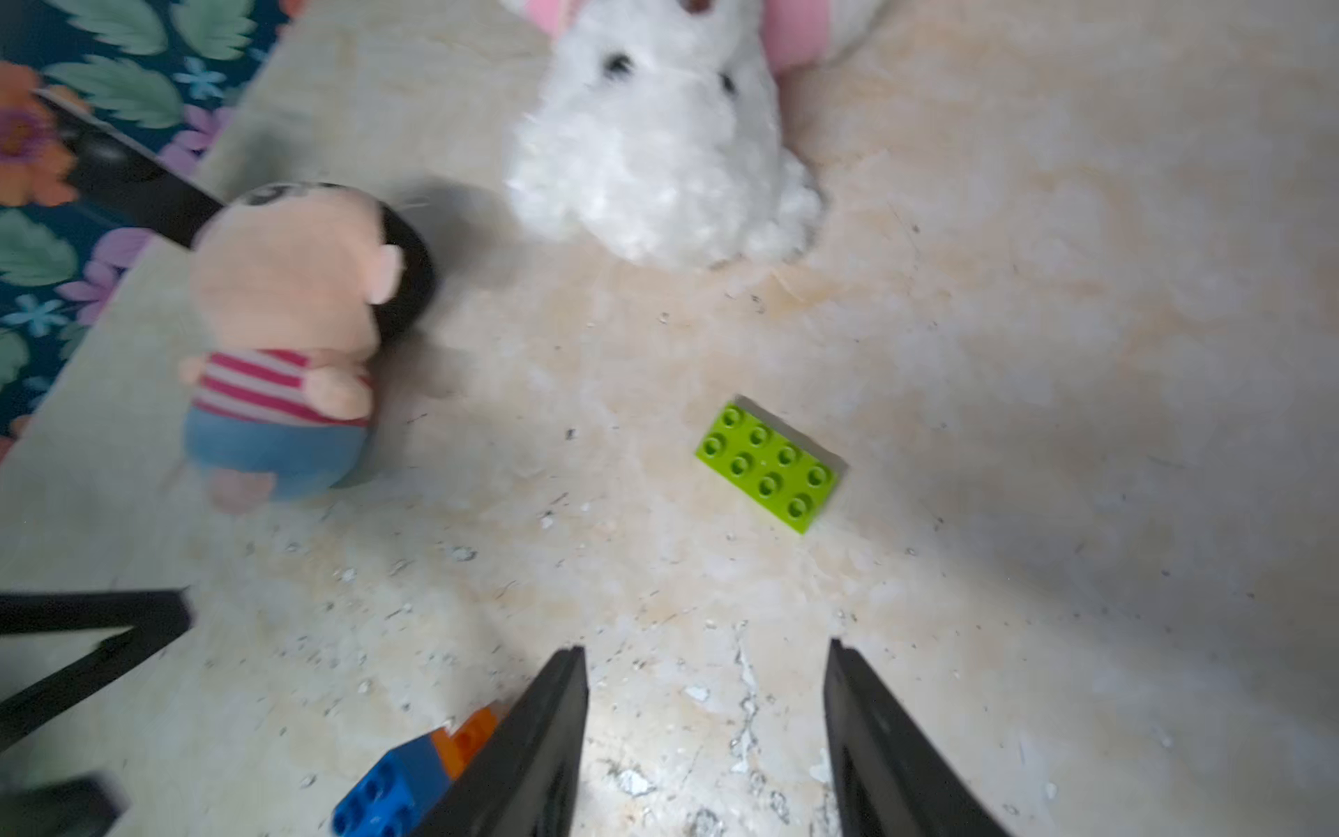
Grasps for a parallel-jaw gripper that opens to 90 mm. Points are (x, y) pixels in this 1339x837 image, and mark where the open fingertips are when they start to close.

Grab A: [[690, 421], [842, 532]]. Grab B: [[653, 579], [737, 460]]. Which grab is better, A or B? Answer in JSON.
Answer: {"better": "A", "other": "finger_hits_object"}

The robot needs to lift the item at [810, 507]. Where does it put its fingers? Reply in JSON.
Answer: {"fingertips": [[733, 515], [794, 419]]}

